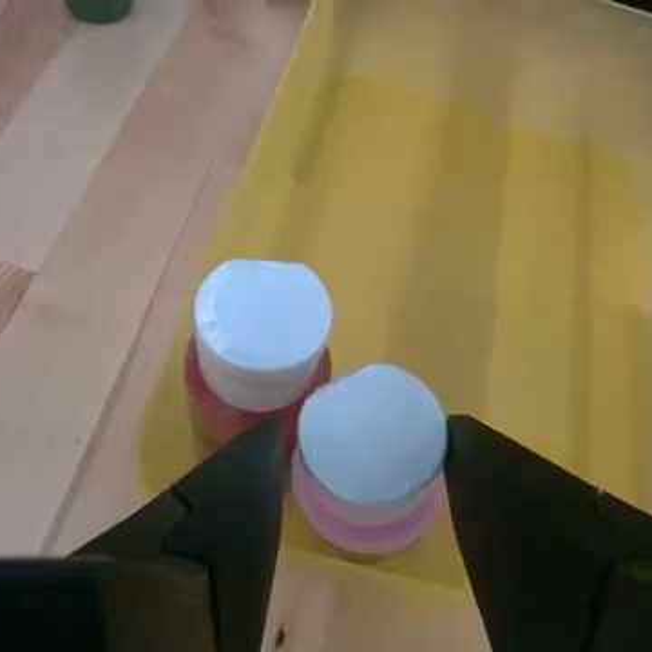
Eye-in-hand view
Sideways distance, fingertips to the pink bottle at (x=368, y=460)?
That's 0.2cm left.
